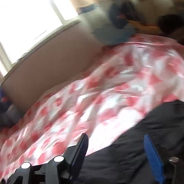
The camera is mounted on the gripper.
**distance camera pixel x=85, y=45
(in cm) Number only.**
85.7

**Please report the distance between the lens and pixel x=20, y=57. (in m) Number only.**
0.805

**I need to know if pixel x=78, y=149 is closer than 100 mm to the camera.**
yep

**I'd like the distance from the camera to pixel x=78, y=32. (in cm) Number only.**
81.5

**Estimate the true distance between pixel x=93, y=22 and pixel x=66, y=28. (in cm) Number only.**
20.9

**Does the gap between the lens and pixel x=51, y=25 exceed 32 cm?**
yep

